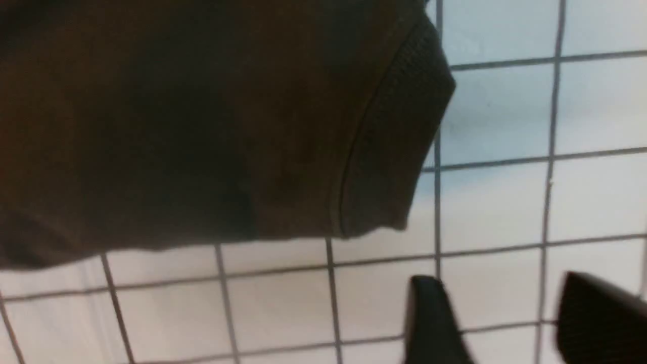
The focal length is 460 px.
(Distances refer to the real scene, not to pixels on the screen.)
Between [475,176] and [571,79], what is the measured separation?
0.167 ft

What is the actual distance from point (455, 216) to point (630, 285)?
8.6cm

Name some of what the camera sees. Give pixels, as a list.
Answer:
- shirt [177,126]
- ribbed band [395,126]

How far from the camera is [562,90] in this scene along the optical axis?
17.8cm

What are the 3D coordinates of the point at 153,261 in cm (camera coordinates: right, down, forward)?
(-7.8, 3.1, 19.9)

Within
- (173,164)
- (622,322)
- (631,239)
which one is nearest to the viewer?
(622,322)

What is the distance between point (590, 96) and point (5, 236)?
0.228 m

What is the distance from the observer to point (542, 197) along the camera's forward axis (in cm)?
19.1

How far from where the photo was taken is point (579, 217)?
193mm

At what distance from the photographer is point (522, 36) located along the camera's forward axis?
17.3 centimetres

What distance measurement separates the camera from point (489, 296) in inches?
8.04

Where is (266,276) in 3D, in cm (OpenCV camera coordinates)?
(-2.9, 3.8, 20.1)

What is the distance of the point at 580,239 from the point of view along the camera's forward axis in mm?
196

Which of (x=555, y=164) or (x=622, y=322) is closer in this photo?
(x=622, y=322)

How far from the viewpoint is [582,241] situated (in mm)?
196

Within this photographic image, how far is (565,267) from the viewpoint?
200 millimetres

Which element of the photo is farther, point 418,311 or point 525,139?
point 525,139

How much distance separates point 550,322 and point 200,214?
16.1 centimetres
